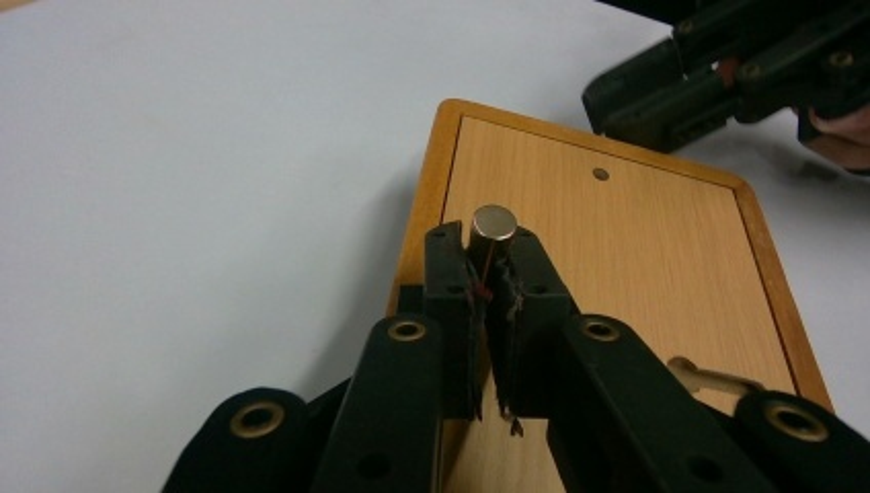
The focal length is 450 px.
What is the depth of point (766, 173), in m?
0.228
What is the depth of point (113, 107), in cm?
20.1
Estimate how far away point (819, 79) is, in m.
0.141
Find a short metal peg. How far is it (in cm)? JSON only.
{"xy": [493, 226], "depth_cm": 8.5}
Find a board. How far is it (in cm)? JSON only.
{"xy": [635, 255], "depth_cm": 12.7}
